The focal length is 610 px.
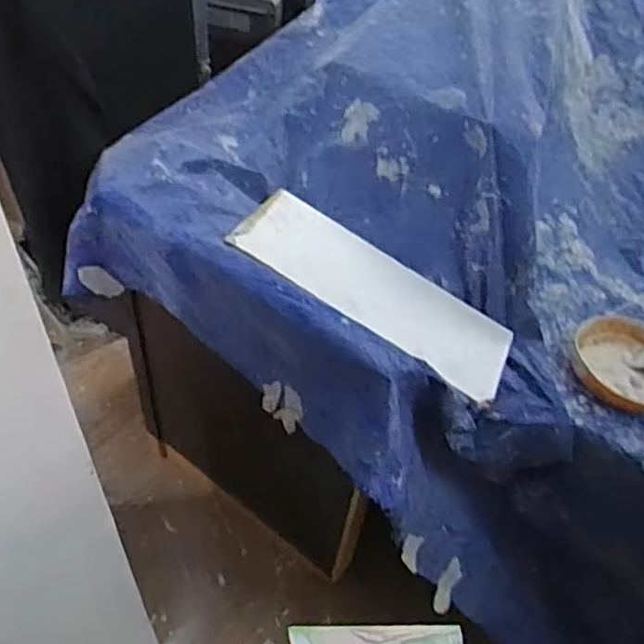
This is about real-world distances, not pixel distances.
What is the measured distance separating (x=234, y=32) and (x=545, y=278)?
4.373 ft

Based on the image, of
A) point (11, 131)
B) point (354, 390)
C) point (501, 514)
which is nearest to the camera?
point (354, 390)

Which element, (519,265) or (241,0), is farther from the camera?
(241,0)

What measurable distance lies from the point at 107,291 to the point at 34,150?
1.864 feet

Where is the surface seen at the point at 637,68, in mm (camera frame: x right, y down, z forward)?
(746, -602, 1477)

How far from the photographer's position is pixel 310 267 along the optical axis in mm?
1151

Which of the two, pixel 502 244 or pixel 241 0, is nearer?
pixel 502 244

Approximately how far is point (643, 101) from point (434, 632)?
1347mm

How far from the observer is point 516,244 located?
1.18 meters

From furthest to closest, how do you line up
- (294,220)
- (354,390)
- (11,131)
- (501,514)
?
(11,131) > (501,514) > (294,220) > (354,390)

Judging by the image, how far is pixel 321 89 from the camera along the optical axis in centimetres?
127.8

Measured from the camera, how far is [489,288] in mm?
1203

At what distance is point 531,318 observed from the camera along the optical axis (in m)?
1.20

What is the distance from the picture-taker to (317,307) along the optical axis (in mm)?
984

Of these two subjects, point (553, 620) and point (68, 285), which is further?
point (553, 620)

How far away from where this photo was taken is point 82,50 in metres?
1.36

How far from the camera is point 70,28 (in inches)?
52.20

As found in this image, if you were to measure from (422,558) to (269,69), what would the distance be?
1.14m

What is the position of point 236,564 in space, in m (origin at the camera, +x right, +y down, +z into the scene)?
(-0.237, 0.670, 1.700)

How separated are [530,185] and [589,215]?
288 mm

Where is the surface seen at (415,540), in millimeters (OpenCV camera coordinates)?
(177, 415, 1183)

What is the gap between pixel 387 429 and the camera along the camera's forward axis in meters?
0.91

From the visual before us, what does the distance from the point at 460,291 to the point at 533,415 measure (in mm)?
281
